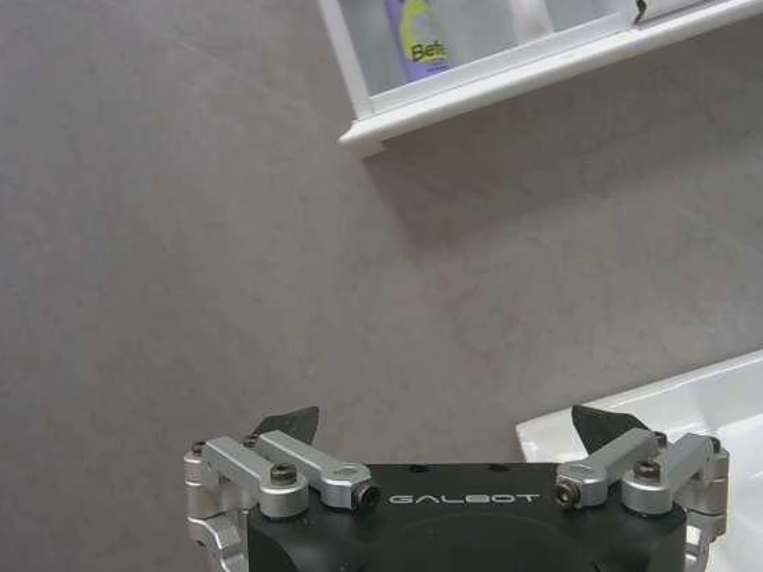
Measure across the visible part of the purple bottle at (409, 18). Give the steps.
Real span ≈ 3.0 cm
Opposite edges: (392, 24), (431, 11)
Apparent span = √((431 - 392)² + (24 - 11)²) = 41 px
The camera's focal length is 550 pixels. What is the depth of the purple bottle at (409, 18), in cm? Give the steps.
Depth = focal length × real span / apparent span = 550 × 3.0 / 41 = 40.2 cm
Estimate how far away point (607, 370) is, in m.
0.485
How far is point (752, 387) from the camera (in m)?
0.468
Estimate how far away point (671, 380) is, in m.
0.482
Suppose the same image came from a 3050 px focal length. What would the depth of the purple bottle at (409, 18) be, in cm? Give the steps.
Depth = focal length × real span / apparent span = 3050 × 3.0 / 41 = 223.2 cm
